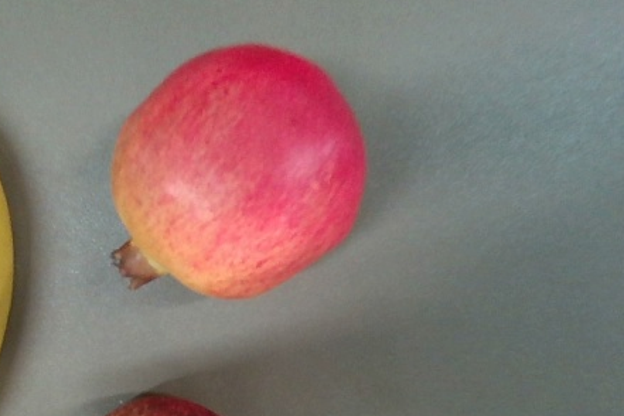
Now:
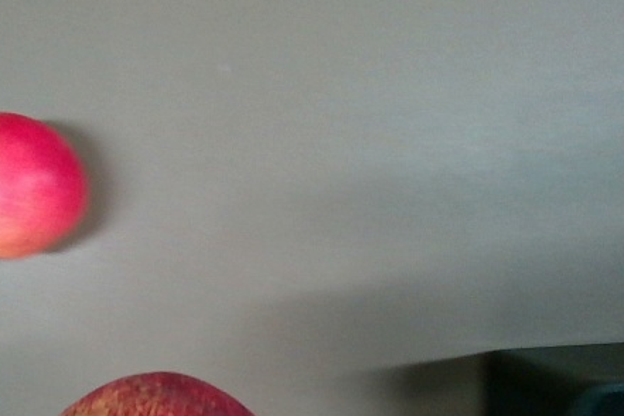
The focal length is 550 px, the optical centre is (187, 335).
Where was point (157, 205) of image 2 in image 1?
[449, 180]
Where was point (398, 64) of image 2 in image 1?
out of view
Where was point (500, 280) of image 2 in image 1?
out of view
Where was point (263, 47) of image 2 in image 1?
out of view
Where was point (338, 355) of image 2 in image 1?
out of view
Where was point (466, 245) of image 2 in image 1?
out of view
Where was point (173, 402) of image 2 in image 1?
moved
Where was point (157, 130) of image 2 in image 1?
[446, 56]
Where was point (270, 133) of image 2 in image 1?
out of view
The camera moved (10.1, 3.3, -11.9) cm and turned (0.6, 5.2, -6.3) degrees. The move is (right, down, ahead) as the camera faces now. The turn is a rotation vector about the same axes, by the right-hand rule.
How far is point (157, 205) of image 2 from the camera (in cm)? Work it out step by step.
In image 1: (449, 180)
Lens distortion: small
Corrected for the turn = (449, 180) rotated by (-0.6, -5.2, 6.3) degrees = (404, 218)
Parallax in x = 404 - 157 = 247 px
Pixels from centre = 404 - 187 = 217 px
Depth = (focal length · move right - pixels from centre · move ahead) / parallax = (550 · 10.1 - 217 · (-11.9)) / 247 = (5555 - (-2582.3)) / 247 = 8137.3 / 247 = 32.9 cm
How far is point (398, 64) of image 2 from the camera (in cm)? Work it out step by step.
In image 1: out of view, so can't triangulate
Estimated depth ≈ 30.7 cm
